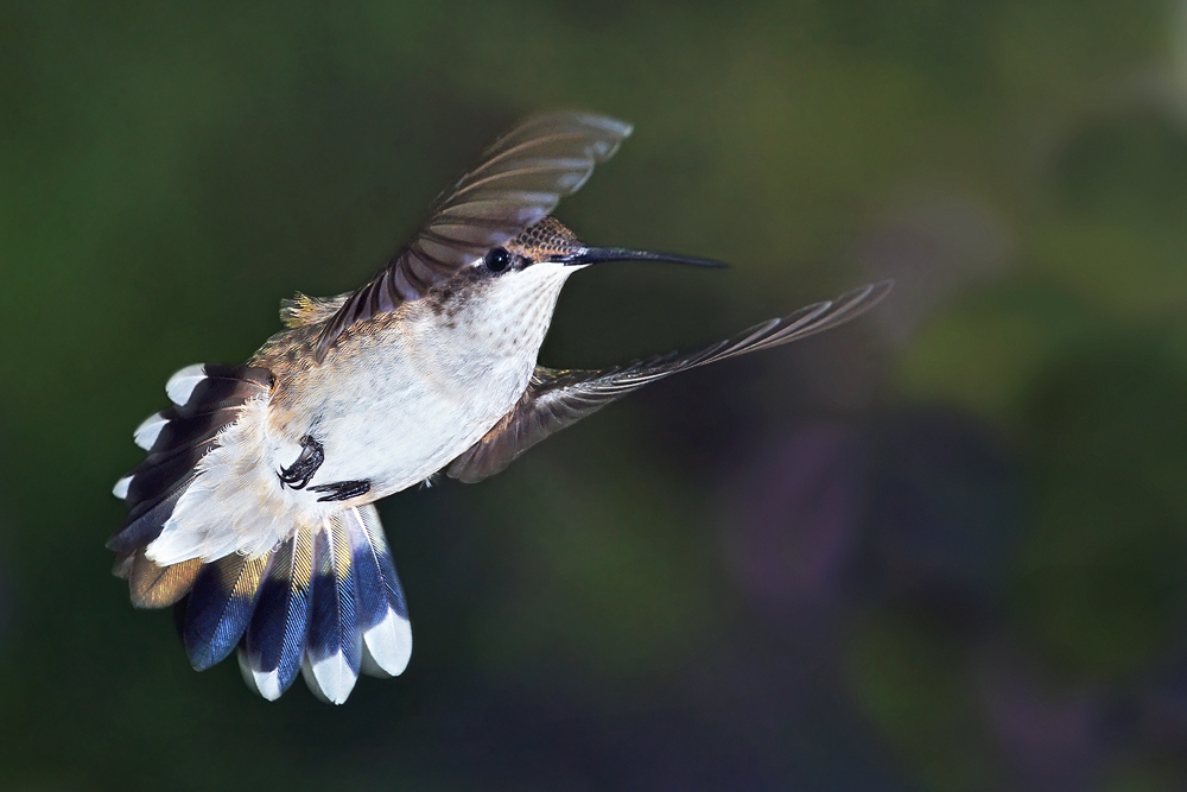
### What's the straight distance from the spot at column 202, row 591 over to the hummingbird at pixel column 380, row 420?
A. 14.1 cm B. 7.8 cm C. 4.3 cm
C

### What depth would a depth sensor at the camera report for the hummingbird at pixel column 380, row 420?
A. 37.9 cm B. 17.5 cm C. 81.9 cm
B

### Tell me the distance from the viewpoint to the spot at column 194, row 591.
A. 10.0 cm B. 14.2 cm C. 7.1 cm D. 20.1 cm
D

